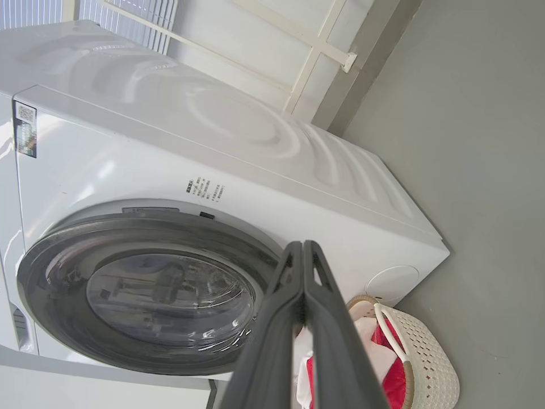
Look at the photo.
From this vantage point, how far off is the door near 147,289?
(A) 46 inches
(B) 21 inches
(B)
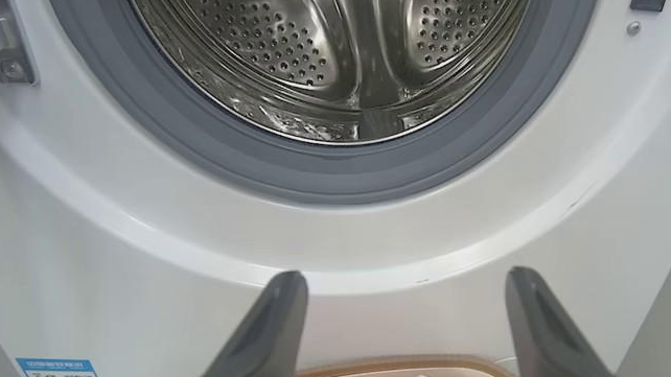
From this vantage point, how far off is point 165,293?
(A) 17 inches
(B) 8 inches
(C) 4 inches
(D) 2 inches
(A)
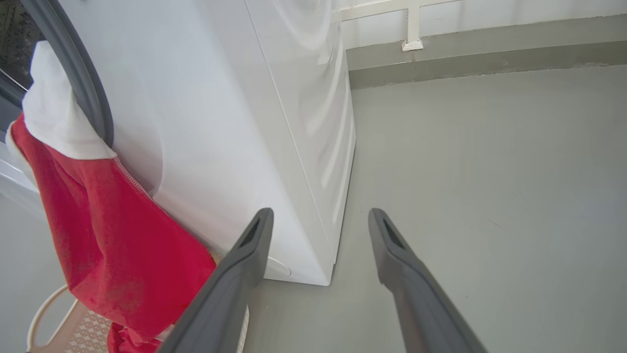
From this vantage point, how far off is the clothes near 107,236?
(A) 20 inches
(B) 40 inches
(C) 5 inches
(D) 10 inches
(D)
